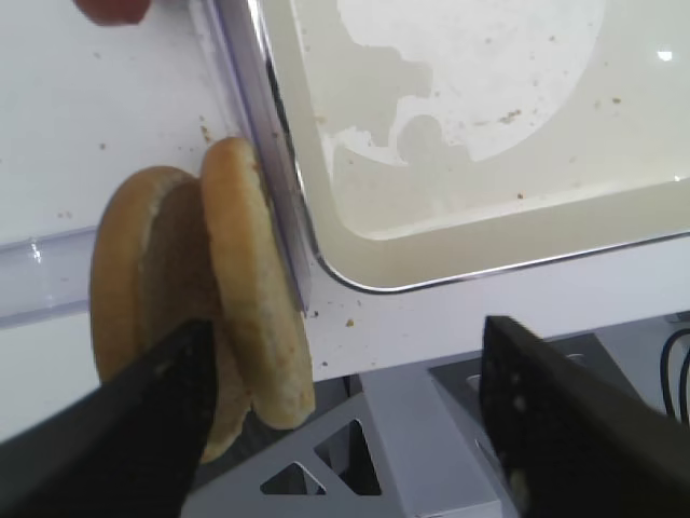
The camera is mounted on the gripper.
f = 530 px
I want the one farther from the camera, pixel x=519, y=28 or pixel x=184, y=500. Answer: pixel x=519, y=28
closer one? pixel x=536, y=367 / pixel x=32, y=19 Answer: pixel x=536, y=367
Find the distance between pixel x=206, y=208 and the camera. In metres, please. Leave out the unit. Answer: 0.135
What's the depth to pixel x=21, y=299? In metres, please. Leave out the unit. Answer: 0.215
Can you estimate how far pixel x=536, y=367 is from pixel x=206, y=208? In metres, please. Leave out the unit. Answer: 0.086
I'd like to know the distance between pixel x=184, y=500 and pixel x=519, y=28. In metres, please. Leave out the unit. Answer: 0.170
